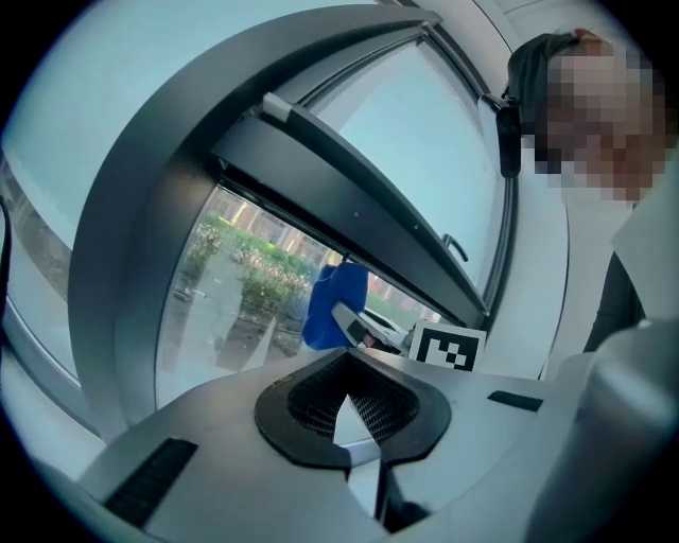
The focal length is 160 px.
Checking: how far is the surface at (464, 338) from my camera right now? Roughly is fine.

0.11 metres

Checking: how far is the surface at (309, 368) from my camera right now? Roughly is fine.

0.08 metres

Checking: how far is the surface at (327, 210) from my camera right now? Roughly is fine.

0.18 metres

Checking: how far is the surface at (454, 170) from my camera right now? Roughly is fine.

0.37 metres

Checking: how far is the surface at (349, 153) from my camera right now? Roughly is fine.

0.16 metres

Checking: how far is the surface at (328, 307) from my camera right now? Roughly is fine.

0.23 metres

